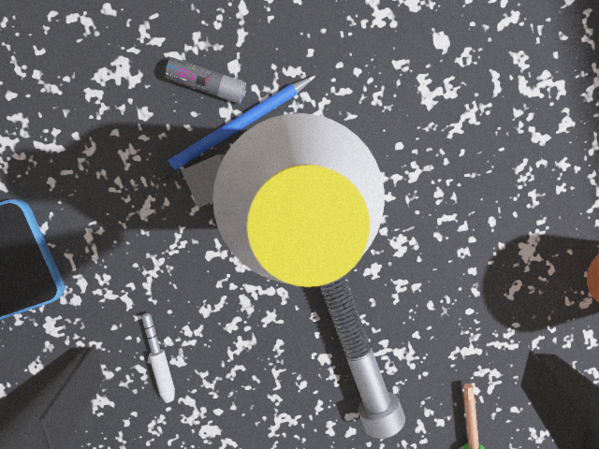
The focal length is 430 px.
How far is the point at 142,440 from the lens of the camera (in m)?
0.33

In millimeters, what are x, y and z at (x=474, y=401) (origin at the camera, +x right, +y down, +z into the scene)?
(130, 132, 319)

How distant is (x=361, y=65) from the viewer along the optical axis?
29.0 cm

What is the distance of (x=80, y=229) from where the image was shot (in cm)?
29.9

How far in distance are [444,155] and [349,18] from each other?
0.372 feet

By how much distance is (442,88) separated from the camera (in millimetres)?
294

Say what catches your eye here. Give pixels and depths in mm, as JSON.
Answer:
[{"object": "block", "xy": [203, 179], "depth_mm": 272}, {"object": "plug", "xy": [158, 361], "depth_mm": 306}, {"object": "pen", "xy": [230, 128], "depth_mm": 285}, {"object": "battery", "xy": [205, 79], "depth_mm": 273}, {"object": "bottle", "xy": [299, 202], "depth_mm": 103}, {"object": "bolt", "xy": [362, 364], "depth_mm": 297}]

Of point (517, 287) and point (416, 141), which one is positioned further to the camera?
point (517, 287)

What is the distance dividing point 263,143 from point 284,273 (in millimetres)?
56

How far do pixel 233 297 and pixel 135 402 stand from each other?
0.11m

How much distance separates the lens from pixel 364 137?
0.975 ft

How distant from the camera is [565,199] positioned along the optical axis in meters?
0.31

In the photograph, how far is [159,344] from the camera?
31.5 cm

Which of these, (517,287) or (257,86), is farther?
(517,287)

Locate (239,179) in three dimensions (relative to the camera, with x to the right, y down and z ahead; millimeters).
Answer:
(-20, -15, 142)

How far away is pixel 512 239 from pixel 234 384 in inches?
9.16

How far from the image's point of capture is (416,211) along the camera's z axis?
1.007 feet
